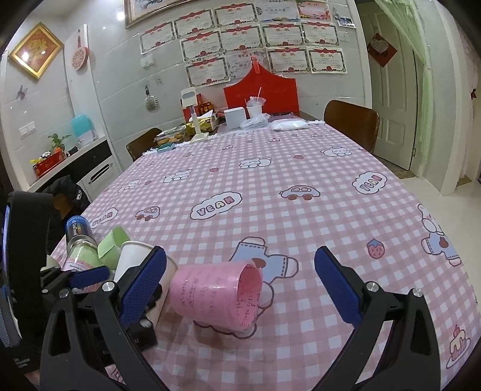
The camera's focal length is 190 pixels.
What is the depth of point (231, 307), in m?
0.121
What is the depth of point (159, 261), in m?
0.101
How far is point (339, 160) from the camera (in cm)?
38.5
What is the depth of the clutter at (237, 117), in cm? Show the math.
Actual size ≈ 9.6 cm
Edges: (225, 120), (246, 116)
Size in pixels = √((246 − 225)² + (120 − 116)²) = 21 px
Distance from the camera = focal length × actual size ÷ size in pixels = 190 × 9.6 ÷ 21 = 86.9 cm
